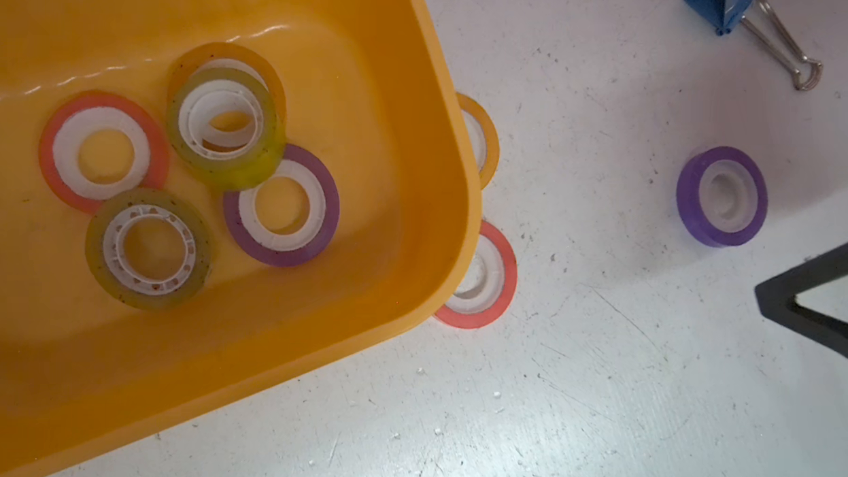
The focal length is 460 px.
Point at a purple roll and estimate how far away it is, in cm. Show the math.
Pixel: (719, 184)
Endpoints: (717, 147), (726, 246)
Apparent span = √((726 - 717)² + (246 - 147)²) = 99 px
Physical span ≈ 5.3 cm
Distance = focal length · physical span / apparent span = 460 · 5.3 / 99 = 24.6 cm
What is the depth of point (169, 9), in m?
0.202
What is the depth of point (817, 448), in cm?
27.2
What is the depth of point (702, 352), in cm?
26.2
